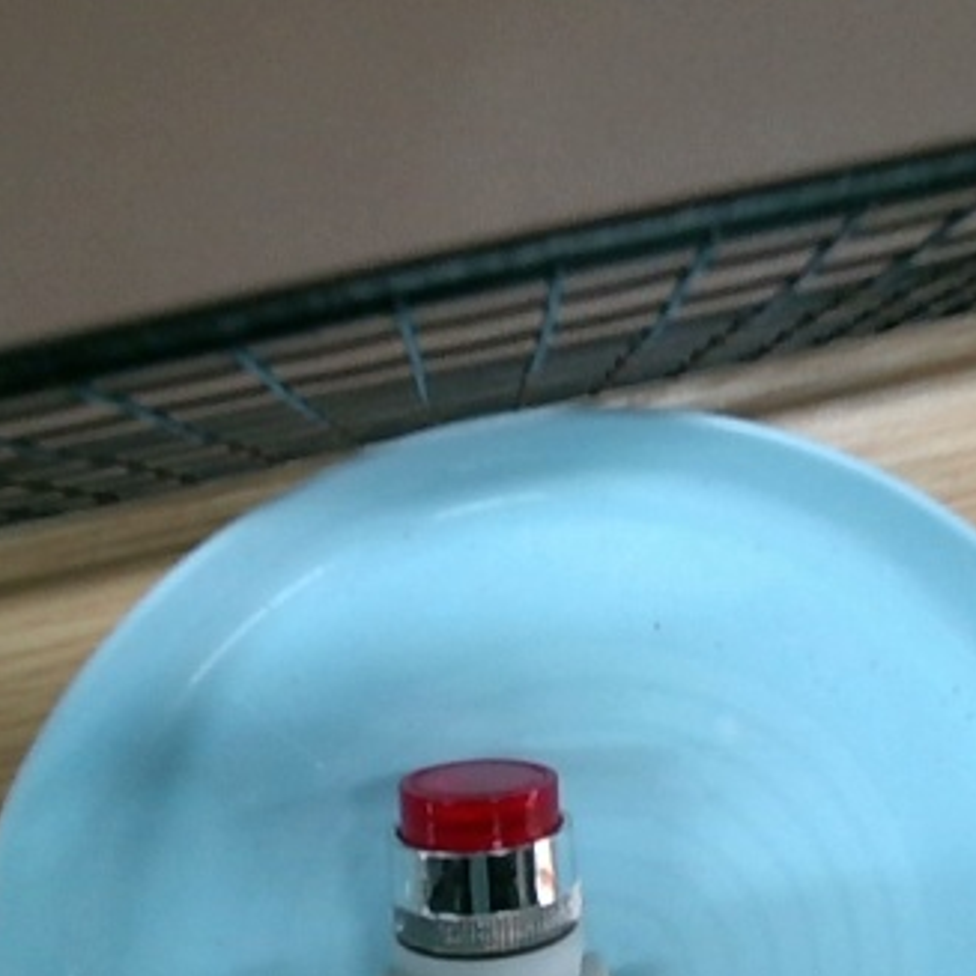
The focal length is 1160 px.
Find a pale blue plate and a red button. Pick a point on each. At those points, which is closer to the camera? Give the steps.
Pale blue plate: pixel (867, 804), depth ≈ 19.2 cm
Red button: pixel (464, 804), depth ≈ 16.3 cm
Depths: 16.3 < 19.2
Answer: red button
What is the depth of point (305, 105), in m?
0.314
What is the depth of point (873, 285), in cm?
14.4
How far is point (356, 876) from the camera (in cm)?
18.5
